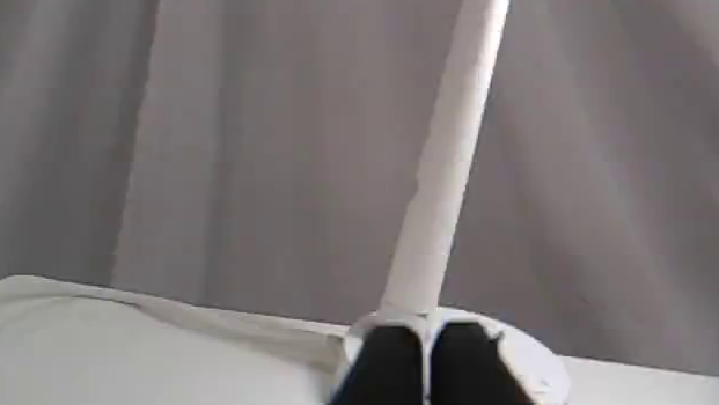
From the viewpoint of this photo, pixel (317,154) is 4.8 feet away.
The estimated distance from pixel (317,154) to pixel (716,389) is 2.7 feet.
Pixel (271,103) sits 4.7 feet from the camera.
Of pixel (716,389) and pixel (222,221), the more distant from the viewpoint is pixel (222,221).
